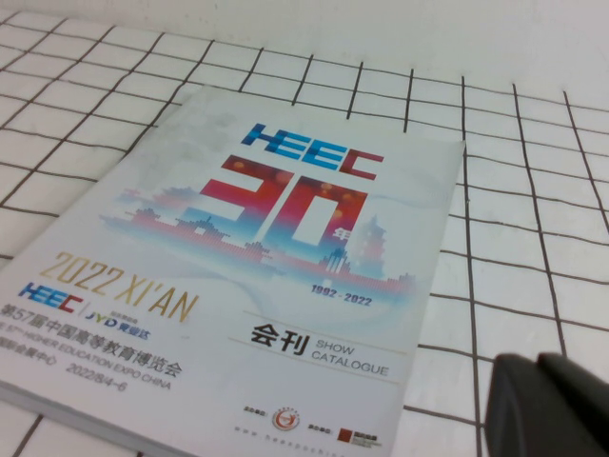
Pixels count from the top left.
How far is the point at (564, 33) located from the book at (247, 257)? It may not be in the frame, in which case answer "None".
~39.5 cm
